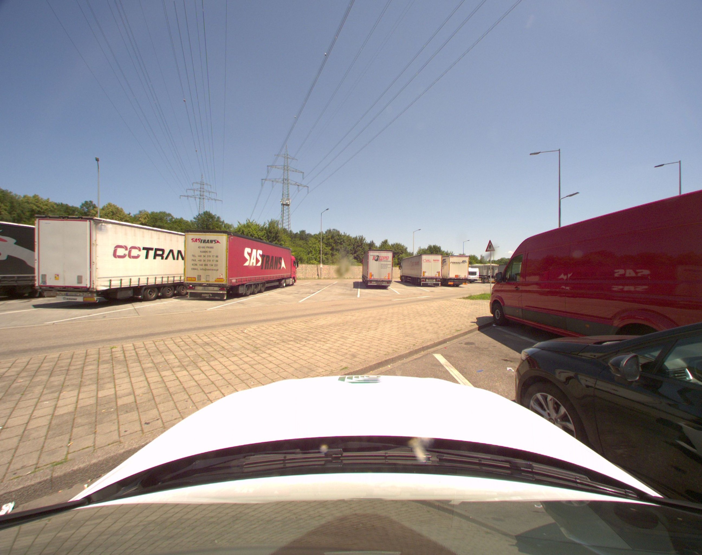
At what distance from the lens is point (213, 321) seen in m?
8.87

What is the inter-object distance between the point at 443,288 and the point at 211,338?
2700 cm

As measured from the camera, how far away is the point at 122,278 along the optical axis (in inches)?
505

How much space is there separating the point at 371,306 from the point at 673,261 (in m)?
10.3

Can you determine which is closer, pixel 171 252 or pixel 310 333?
pixel 310 333

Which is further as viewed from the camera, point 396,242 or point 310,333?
point 396,242

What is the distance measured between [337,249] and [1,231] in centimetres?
4576

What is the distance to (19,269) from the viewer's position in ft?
45.2

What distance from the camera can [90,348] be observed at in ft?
17.1

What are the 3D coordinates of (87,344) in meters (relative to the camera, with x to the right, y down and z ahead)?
(-5.97, 1.50, 5.86)

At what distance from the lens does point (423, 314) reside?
9.47 m

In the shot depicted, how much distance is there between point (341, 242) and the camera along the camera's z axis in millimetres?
57480

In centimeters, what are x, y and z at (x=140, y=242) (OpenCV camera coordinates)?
(-1130, -173, 1379)

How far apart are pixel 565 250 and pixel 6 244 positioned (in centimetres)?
2330

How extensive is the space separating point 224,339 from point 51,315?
1013 centimetres

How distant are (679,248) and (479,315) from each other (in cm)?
632

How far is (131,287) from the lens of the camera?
13565 millimetres

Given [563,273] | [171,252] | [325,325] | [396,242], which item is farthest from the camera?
[396,242]

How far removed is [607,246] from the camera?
14.0 ft

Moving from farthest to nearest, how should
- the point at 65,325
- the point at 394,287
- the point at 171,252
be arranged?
the point at 394,287
the point at 171,252
the point at 65,325

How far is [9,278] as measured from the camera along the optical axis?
13.6 m

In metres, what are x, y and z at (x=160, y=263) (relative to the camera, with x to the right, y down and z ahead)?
(-11.30, -0.70, 15.18)
